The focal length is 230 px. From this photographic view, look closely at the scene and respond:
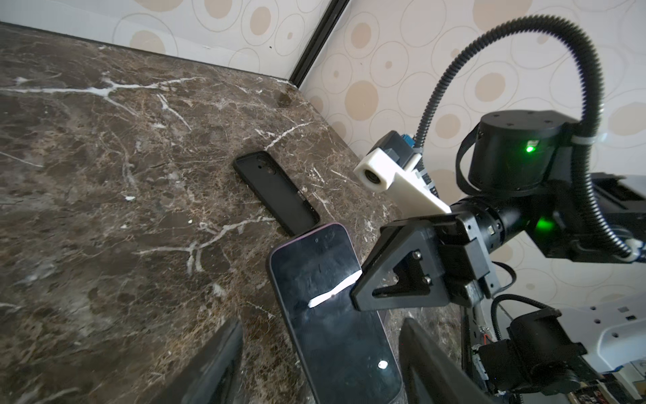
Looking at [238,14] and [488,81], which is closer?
[238,14]

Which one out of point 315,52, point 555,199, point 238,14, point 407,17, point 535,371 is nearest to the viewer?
point 555,199

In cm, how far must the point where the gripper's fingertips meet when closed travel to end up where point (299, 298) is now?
8.3

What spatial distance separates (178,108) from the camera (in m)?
0.333

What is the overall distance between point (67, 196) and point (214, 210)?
0.119 metres

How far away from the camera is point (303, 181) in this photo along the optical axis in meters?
0.418

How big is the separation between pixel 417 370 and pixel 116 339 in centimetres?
20.1

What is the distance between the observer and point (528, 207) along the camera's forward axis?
0.734ft

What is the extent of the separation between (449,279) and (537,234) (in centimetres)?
11.5

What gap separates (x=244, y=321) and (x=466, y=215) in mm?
217

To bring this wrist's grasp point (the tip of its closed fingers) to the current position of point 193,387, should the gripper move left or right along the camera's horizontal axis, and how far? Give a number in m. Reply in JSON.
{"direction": "left", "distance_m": 0.033}

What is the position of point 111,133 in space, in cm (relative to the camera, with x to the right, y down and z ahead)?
(-23.0, -7.1, 24.9)

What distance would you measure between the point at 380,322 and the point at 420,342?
0.129m

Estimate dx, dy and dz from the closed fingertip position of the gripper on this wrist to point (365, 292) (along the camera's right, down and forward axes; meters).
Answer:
(0.038, 0.018, 0.089)

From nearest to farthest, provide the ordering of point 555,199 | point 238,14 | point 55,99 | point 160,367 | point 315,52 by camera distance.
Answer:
1. point 160,367
2. point 555,199
3. point 55,99
4. point 238,14
5. point 315,52

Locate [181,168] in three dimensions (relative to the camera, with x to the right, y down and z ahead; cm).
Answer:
(-17.0, -3.8, 27.6)

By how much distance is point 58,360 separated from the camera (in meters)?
0.141

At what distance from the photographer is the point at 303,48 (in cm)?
68.2

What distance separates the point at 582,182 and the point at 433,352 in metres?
0.211

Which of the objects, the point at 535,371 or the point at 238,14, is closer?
the point at 535,371

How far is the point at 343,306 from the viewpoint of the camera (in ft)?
0.606

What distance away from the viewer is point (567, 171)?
18.8 cm

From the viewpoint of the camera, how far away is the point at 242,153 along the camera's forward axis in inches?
14.25

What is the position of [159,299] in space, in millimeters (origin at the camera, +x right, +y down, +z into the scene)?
(-135, 76, 190)

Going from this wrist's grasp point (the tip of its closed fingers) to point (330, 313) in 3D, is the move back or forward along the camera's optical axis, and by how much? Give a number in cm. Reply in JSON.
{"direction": "forward", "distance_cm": 8.6}

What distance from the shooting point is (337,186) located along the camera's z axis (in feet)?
1.591
